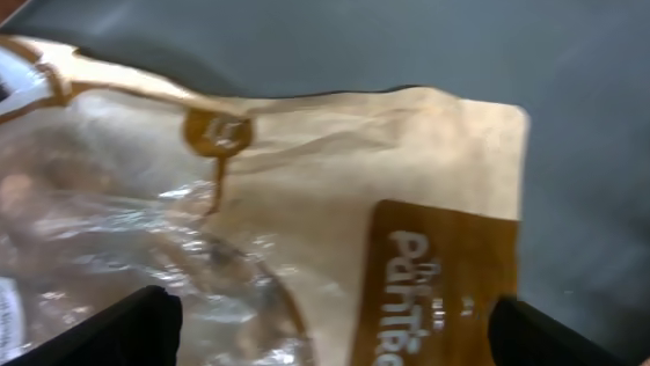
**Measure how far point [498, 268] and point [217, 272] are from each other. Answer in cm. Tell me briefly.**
Point [498, 268] and point [217, 272] sit about 9.7 cm from each other.

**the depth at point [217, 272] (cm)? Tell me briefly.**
Point [217, 272] appears at a camera distance of 12.2 cm.

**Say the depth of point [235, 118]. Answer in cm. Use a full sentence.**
The estimated depth of point [235, 118] from the camera is 12.7 cm.

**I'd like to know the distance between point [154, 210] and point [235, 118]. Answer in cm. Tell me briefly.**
Going straight from point [154, 210] to point [235, 118] covers 4.0 cm.

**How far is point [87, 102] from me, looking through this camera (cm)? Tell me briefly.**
The image puts point [87, 102] at a depth of 12.2 cm.

